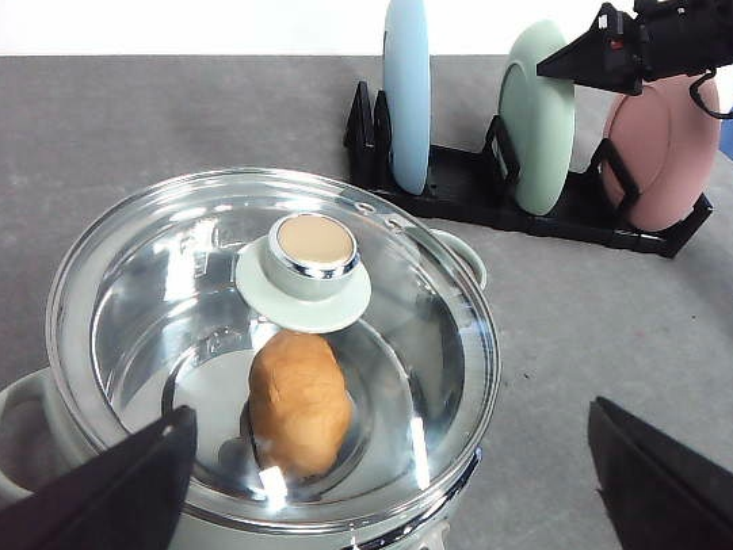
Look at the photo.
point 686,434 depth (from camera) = 55 cm.
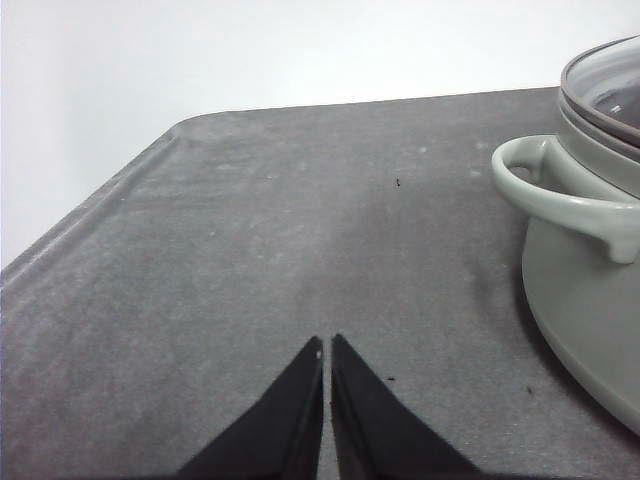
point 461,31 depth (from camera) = 66 cm.
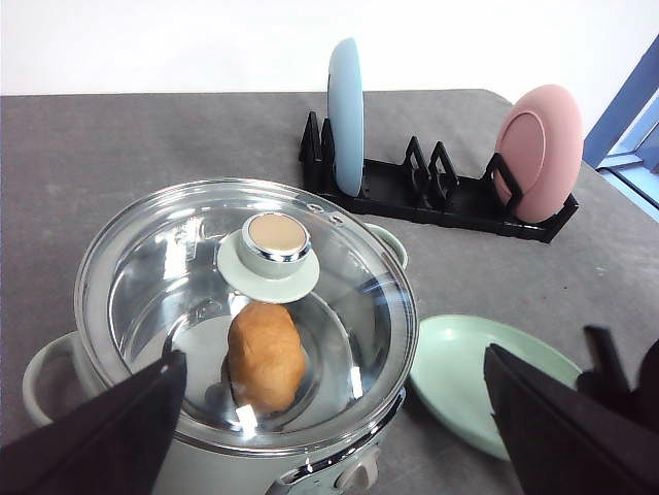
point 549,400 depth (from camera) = 9 cm.
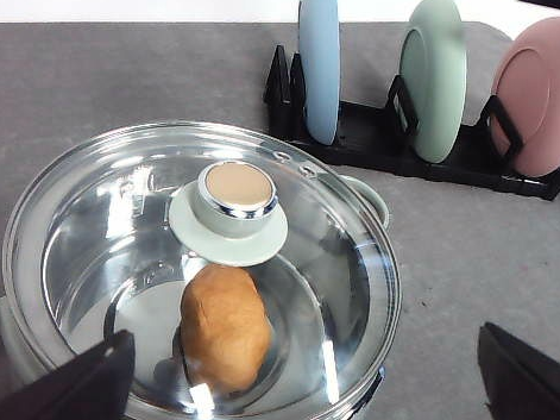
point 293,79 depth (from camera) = 63 cm.
